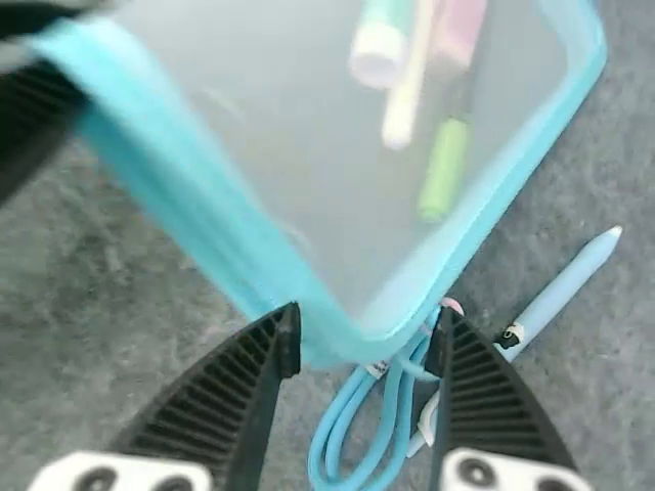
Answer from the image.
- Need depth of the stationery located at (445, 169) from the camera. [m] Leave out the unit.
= 0.209
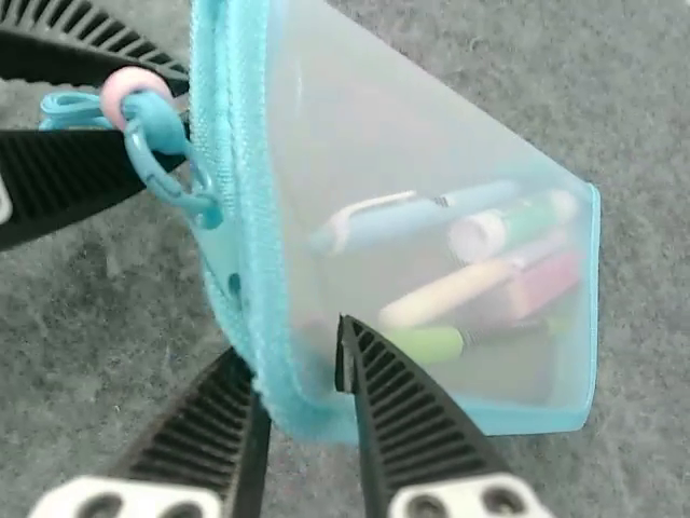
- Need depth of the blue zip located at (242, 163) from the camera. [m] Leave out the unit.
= 0.120
